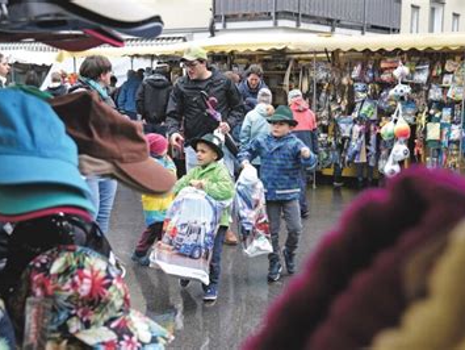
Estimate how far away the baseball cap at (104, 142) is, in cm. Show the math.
Opposite edges: (83, 90), (156, 194)
True size: about 29.8 cm
Size in the image = sqrt((156 - 83)^2 + (194 - 90)^2) = 127 px
Focal length: about 660 px
Depth = focal length * true size / size in the image = 660 * 29.8 / 127 = 154.9 cm
